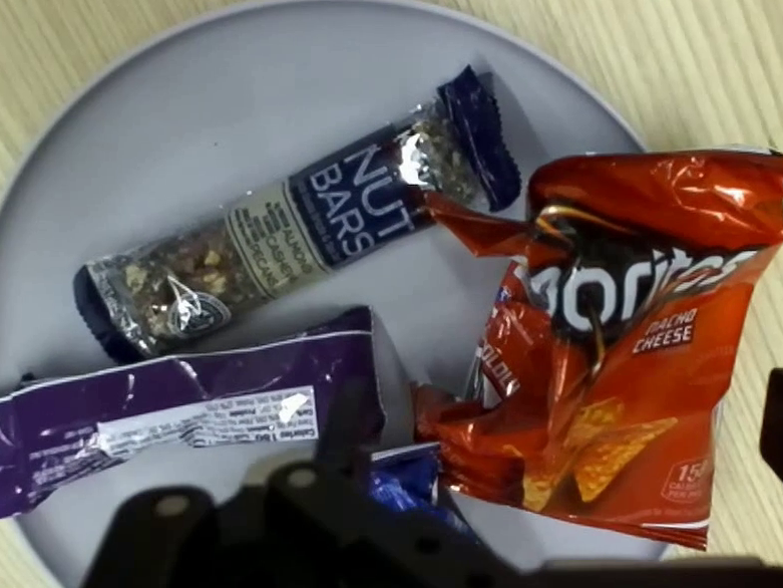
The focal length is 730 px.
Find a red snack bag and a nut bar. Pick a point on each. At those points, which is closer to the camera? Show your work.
Red snack bag: at (644, 245), depth ≈ 18.5 cm
Nut bar: at (166, 290), depth ≈ 24.5 cm
Depths: 18.5 < 24.5
Closer: red snack bag
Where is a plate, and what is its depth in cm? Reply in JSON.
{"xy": [274, 79], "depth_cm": 24.6}
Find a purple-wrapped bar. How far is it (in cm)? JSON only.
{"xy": [59, 430], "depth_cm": 24.2}
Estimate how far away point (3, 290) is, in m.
0.257
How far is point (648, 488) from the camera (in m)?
0.242
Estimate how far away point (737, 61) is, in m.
0.249
